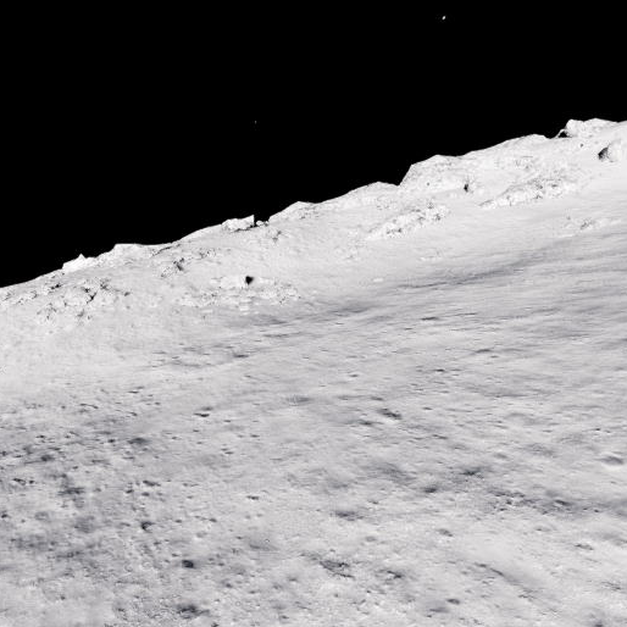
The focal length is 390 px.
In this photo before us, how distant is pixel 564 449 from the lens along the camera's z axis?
10838 millimetres

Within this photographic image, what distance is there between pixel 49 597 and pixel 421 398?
39.7 feet

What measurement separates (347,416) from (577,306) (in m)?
13.7

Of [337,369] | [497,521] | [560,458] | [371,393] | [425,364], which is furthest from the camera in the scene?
[337,369]

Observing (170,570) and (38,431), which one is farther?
(38,431)

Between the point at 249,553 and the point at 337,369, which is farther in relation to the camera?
the point at 337,369

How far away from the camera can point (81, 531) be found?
11.3m

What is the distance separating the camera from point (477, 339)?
60.5 ft

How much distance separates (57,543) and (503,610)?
11284 mm

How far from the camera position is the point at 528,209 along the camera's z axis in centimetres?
4589

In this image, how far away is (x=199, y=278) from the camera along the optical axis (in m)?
39.7

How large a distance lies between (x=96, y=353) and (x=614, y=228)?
149ft

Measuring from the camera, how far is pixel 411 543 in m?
8.99

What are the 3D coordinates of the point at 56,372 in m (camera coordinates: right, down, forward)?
(-17.29, 4.00, 27.03)

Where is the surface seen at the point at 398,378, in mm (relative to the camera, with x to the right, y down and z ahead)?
(3642, 2790, 16525)

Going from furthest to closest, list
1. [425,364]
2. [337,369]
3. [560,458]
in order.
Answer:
[337,369] → [425,364] → [560,458]

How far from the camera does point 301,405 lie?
627 inches

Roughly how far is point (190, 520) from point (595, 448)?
11.5 m

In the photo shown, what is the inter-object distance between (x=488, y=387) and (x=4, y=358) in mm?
33547

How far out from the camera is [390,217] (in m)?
49.6

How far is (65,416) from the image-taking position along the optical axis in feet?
65.9

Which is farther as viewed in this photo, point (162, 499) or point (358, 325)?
point (358, 325)

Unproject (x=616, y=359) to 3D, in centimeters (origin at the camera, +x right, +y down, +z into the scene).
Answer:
(1145, 173, 1428)
